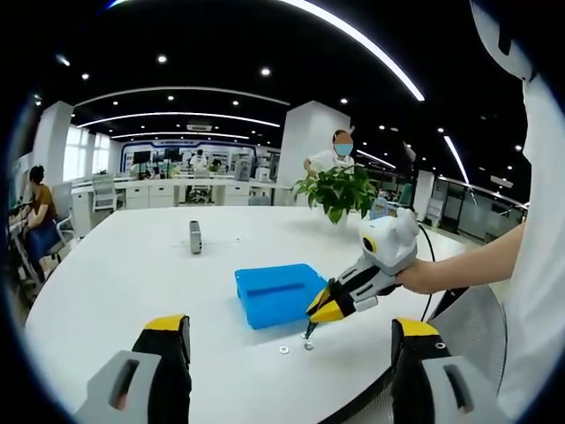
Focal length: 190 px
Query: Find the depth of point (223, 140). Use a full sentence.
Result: Point (223, 140) sits 4.78 metres from the camera.
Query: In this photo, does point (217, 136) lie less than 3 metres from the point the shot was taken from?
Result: no
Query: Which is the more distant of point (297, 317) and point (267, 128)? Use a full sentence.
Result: Checking point (297, 317) against point (267, 128), the farther from the camera turns out to be point (267, 128).
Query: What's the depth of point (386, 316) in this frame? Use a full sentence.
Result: The camera's distance to point (386, 316) comes out to 0.33 metres.
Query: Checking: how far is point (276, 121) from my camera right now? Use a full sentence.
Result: In this image, the depth of point (276, 121) is roughly 4.55 metres.
